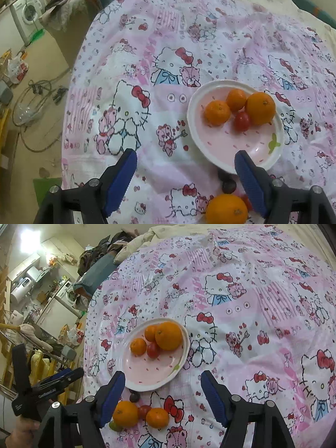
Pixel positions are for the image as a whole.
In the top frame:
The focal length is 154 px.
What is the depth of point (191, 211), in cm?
19.5
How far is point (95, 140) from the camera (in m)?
0.216
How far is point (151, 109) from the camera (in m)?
0.265
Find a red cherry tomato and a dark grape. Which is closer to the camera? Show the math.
Red cherry tomato: pixel (241, 121), depth ≈ 26.7 cm
Dark grape: pixel (229, 186), depth ≈ 21.5 cm
Comparison: 21.5 < 26.7
Answer: dark grape
